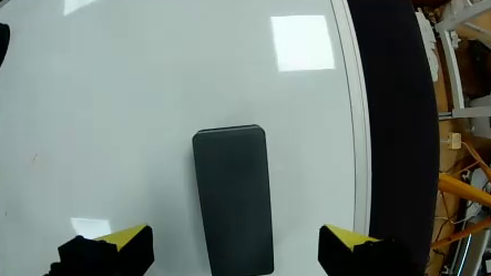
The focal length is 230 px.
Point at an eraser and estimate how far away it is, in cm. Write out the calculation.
Location: (234, 195)
Endpoints: (200, 205), (269, 199)
Apparent size = sqrt((269 - 200)^2 + (205 - 199)^2) = 69 px
Real size: about 4.6 cm
Depth = focal length * real size / apparent size = 230 * 4.6 / 69 = 15.3 cm
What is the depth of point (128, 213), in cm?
19.3
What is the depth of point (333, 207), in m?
0.184
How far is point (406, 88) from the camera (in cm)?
17.6
